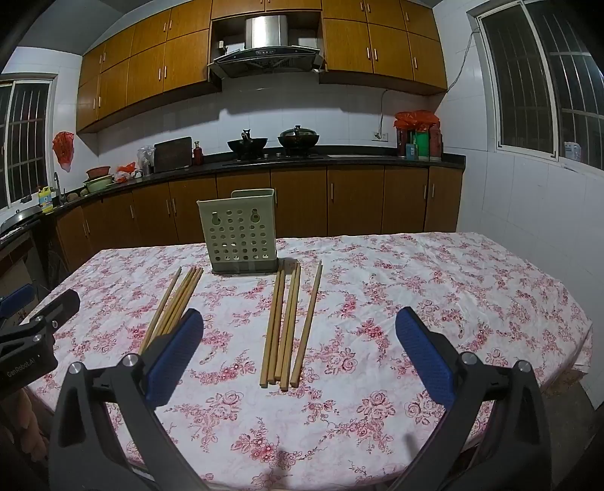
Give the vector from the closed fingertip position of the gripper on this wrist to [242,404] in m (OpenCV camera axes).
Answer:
(-0.058, 0.118, 0.055)

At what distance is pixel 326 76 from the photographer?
1525 mm

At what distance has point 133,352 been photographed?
8.88 inches

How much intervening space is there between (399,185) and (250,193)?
1432mm

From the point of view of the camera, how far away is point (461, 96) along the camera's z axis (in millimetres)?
1259

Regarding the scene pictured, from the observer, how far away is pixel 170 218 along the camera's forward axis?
154.1cm

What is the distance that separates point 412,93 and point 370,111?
523 millimetres

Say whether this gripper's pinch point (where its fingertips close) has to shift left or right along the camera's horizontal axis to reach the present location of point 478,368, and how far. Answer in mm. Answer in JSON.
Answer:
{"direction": "right", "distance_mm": 63}

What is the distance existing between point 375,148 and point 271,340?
6.905 feet

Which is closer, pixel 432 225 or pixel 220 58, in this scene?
pixel 220 58

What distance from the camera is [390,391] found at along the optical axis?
0.190m

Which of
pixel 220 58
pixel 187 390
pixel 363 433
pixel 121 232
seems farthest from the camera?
pixel 121 232

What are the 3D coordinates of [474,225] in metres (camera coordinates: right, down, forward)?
(1.374, -0.168, 1.455)

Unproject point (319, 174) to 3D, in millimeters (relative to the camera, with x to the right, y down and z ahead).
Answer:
(127, -481, 1496)

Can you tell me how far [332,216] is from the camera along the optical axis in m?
1.615

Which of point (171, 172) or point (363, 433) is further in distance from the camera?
point (171, 172)

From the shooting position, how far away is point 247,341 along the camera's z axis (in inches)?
10.46

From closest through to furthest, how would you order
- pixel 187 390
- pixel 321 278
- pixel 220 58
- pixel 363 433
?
pixel 363 433
pixel 187 390
pixel 321 278
pixel 220 58

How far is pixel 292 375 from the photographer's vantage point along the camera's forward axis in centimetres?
21.7

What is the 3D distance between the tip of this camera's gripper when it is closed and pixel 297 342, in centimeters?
15.8

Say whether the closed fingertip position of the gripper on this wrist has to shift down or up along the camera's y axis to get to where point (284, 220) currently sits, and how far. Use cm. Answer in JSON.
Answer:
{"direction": "up", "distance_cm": 21.8}

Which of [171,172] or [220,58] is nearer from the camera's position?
[220,58]

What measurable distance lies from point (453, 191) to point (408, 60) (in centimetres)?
118.2

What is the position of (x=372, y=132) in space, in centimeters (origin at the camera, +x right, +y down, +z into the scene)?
(66.9, -105.3, 189.6)

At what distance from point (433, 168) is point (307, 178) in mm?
975

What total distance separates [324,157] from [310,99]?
67.3 cm

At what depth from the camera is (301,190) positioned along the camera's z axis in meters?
1.532
